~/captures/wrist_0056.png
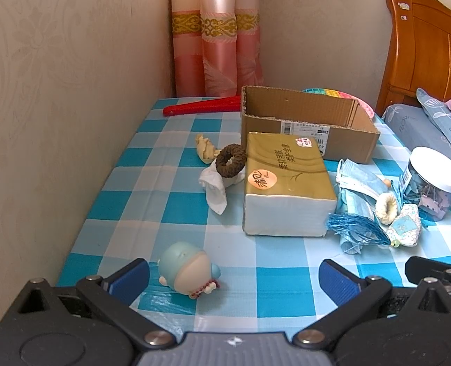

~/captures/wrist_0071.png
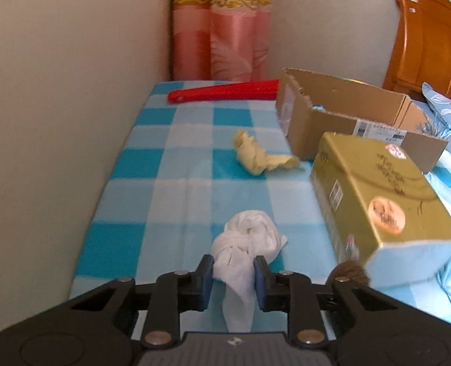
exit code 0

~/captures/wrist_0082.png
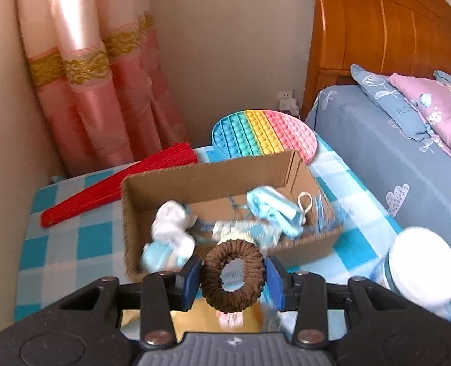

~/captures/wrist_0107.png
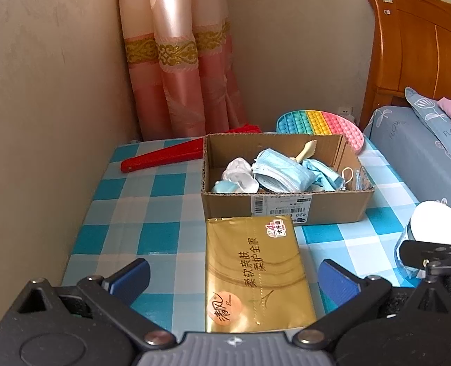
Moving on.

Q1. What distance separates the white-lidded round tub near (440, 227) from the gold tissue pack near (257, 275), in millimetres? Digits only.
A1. 238

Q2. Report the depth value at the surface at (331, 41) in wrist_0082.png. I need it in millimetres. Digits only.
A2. 877

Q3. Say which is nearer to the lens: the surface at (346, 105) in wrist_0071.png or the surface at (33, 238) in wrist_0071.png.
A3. surface at (33, 238) in wrist_0071.png

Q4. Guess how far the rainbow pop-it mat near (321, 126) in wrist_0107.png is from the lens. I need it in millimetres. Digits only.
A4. 552

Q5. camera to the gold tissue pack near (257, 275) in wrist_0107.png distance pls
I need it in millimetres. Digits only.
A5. 224

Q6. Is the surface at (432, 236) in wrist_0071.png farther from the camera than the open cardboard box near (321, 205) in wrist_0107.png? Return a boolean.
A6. false

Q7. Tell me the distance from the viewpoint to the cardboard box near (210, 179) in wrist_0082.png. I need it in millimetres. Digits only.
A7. 339

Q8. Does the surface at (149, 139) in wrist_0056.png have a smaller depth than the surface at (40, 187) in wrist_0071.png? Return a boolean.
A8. false

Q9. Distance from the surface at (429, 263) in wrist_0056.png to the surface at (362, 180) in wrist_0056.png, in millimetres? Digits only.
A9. 217

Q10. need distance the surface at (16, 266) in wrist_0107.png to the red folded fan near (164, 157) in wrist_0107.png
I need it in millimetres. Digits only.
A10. 323

